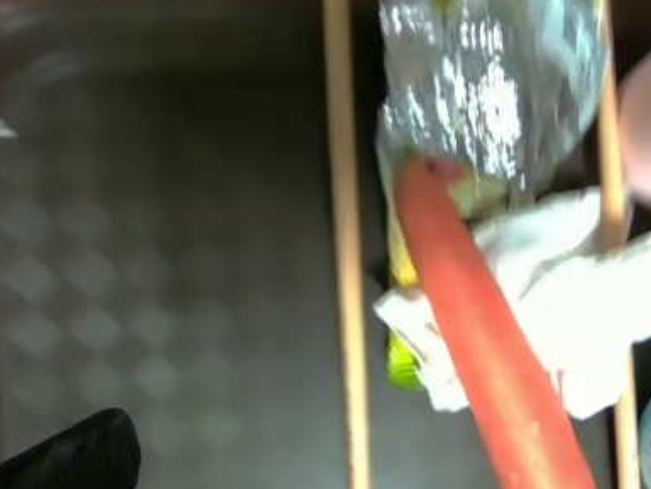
the depth at the crumpled white tissue at (626, 298)? Tell me briefly. Answer: The estimated depth of the crumpled white tissue at (626, 298) from the camera is 0.168 metres.
the depth at the orange carrot at (491, 347)? Tell me briefly. Answer: The estimated depth of the orange carrot at (491, 347) from the camera is 0.166 metres.
the depth at point (112, 296)? Tell me briefly. Answer: The estimated depth of point (112, 296) from the camera is 0.184 metres.
the depth at point (553, 131)? Tell me briefly. Answer: The estimated depth of point (553, 131) from the camera is 0.173 metres.
